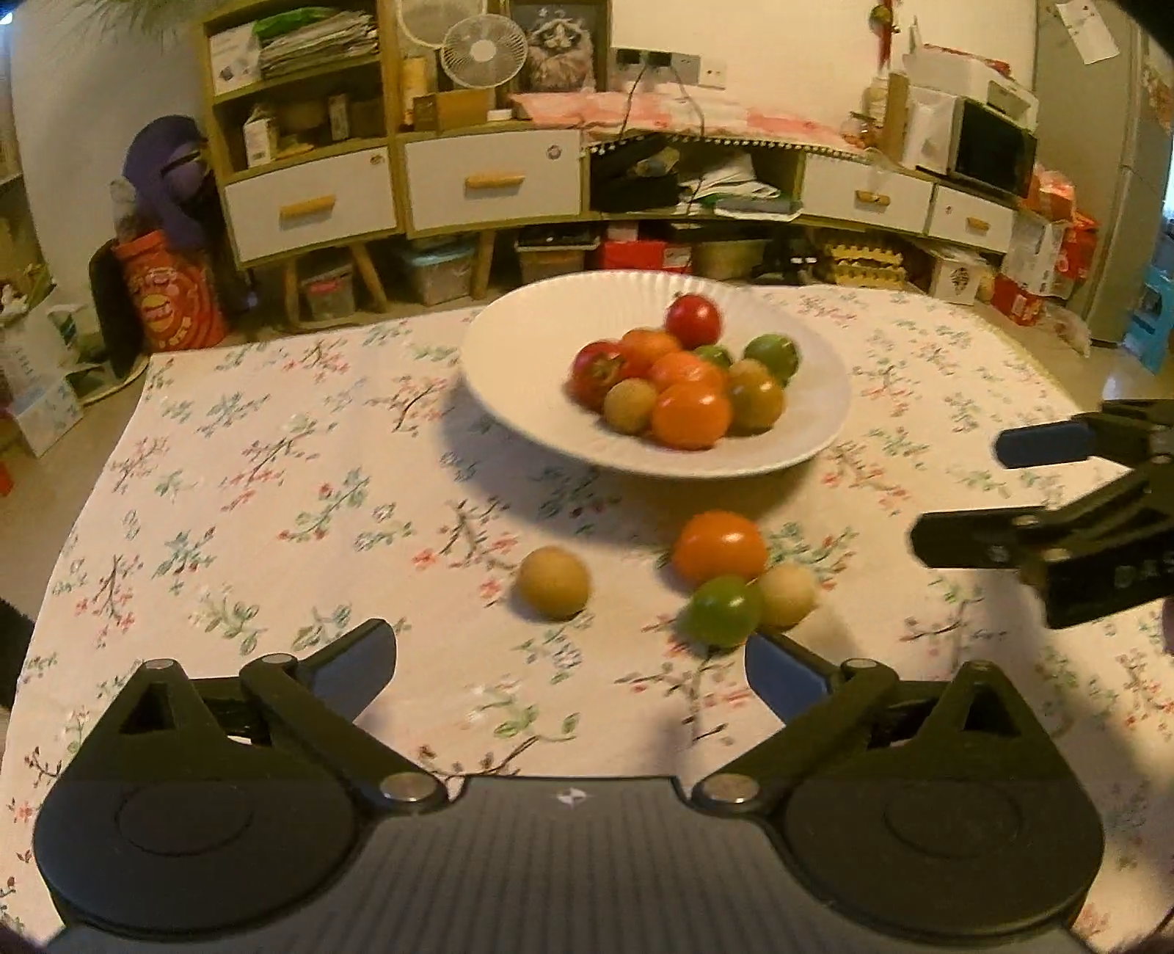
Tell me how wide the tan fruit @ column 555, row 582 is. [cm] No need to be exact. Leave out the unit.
3
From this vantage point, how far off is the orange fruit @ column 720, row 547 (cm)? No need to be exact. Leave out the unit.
21
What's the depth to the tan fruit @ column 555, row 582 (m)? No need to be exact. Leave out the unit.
0.20
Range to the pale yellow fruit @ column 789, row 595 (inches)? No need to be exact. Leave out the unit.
8
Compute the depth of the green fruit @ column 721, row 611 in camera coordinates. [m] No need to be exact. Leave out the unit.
0.19
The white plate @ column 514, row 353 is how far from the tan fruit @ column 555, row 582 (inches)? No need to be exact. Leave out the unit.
6
